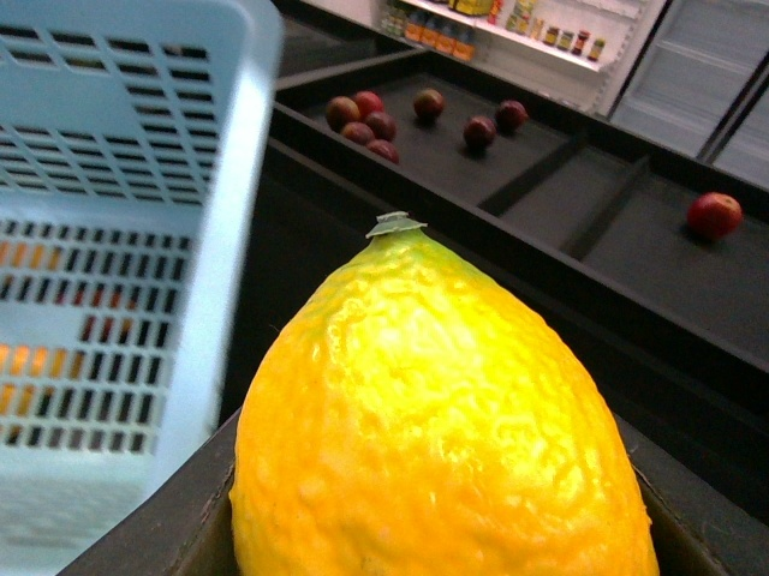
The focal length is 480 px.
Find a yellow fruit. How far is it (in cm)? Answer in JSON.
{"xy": [425, 435], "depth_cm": 5.9}
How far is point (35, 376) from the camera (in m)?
0.335
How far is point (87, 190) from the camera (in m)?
0.365
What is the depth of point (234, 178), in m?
0.207
